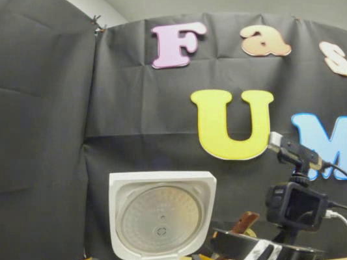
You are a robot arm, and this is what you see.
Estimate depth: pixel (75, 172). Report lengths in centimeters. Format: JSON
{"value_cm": 87.9}
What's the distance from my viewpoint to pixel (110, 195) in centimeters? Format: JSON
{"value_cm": 39.6}
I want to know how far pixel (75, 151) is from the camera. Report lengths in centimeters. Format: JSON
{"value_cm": 90.4}
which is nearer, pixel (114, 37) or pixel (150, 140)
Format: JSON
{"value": "pixel (150, 140)"}
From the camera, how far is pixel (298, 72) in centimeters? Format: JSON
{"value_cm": 86.2}
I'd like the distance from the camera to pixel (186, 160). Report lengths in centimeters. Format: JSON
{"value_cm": 88.8}
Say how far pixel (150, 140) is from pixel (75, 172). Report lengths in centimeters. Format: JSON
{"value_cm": 39.4}
